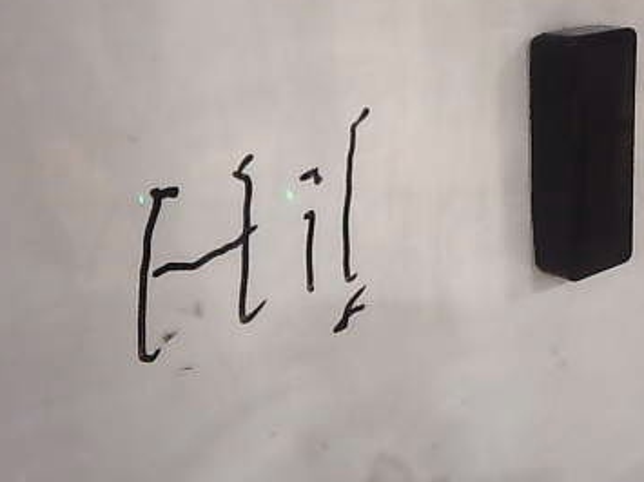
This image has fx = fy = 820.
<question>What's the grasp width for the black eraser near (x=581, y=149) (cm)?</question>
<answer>5.4 cm</answer>
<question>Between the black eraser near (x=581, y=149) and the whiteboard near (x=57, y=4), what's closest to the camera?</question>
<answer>the whiteboard</answer>
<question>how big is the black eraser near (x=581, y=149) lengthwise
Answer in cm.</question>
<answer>12.7 cm</answer>
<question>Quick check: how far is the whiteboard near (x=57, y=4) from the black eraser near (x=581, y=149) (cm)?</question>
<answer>24.0 cm</answer>
